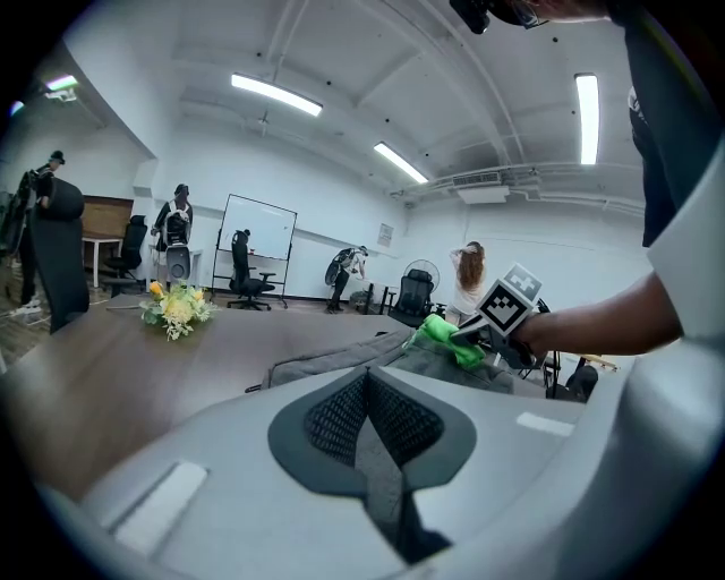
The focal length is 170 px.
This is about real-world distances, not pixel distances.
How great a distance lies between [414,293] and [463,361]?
2.343 metres

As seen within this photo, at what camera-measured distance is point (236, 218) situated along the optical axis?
2.200 metres

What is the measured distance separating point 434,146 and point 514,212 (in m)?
1.919

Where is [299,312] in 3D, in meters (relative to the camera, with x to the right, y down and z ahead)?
(-1.112, 0.461, 2.778)

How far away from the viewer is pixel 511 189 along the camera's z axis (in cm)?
210.8

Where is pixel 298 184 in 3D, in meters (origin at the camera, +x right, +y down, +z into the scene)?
(-1.266, -1.925, 2.857)

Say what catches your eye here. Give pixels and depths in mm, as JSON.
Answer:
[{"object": "cloth", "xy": [432, 326], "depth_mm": 355}, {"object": "backpack", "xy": [351, 356], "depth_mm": 337}]

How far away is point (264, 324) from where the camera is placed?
48.5 cm

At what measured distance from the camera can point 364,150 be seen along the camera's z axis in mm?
2767

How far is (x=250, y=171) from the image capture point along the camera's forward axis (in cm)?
233.1

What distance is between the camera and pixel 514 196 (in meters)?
2.442

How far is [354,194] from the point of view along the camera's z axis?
11.636ft

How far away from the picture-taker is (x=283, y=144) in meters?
2.485

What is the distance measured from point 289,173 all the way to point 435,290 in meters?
3.838

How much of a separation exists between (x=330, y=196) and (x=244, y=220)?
1.748 m

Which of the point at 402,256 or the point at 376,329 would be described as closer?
the point at 376,329

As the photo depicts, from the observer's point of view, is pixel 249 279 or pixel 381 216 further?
pixel 381 216

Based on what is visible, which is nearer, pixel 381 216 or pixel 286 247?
pixel 286 247
